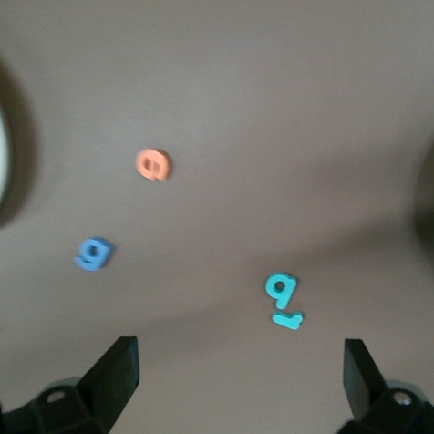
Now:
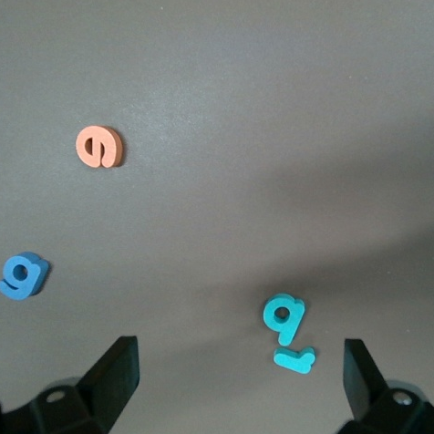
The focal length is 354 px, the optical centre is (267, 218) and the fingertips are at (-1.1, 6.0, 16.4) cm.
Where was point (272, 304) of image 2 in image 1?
[272, 279]
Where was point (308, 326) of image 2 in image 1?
[298, 296]
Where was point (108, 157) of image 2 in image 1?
[160, 171]
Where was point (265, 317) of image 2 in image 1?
[267, 288]
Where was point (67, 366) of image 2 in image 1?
[123, 320]
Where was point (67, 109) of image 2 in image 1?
[131, 136]
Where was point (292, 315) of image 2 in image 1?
[286, 287]
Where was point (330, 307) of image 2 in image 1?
[314, 283]
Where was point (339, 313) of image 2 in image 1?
[321, 287]
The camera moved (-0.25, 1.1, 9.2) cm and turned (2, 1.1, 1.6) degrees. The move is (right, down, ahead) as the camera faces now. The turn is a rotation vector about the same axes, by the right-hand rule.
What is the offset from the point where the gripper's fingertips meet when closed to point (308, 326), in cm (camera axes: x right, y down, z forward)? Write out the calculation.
In image 1: (298, 296)
Lens distortion: small
Without the rotation = (298, 296) rotated by (-2, -1.1, -1.6) degrees = (294, 308)
Parallax in y = 308 - 326 = -18 px
Pixels from centre = 308 - 218 = 90 px
Depth = (focal length × move down - pixels from centre × move ahead) / parallax = (354 × 1.1 - 90 × 9.2) / (-18) = (389.4 - 828) / (-18) = -438.6 / (-18) = 24.4 cm
Right of the camera = (x - centre x) × depth / focal length = (308 - 267) × 24.4 / 354 = 2.8 cm
Down from the camera = (y - centre y) × depth / focal length = (326 - 218) × 24.4 / 354 = 7.4 cm
Offset = (right, down, depth) - fingertips = (2.8, 7.4, 24.4) - (-1.1, 6.0, 16.4) = (3.9, 1.4, 8.0) cm
Between the fingers? no
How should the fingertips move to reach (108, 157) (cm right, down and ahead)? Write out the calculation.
In image 1: (160, 171)
Lens distortion: small
Without the rotation = (160, 171) rotated by (-2, -1.1, -1.6) degrees = (152, 186)
Parallax in x = 152 - 108 = 44 px
Pixels from centre = 152 - 267 = -115 px
Depth = (focal length × move right - pixels from centre × move ahead) / parallax = (354 × (-0.25) - (-115) × 9.2) / 44 = (-88.5 - (-1058)) / 44 = 969.5 / 44 = 22.0 cm
Right of the camera = (x - centre x) × depth / focal length = (108 - 267) × 22.0 / 354 = -9.9 cm
Down from the camera = (y - centre y) × depth / focal length = (157 - 218) × 22.0 / 354 = -3.8 cm
Offset = (right, down, depth) - fingertips = (-9.9, -3.8, 22.0) - (-1.1, 6.0, 16.4) = (-8.8, -9.8, 5.6) cm
Between the fingers? no
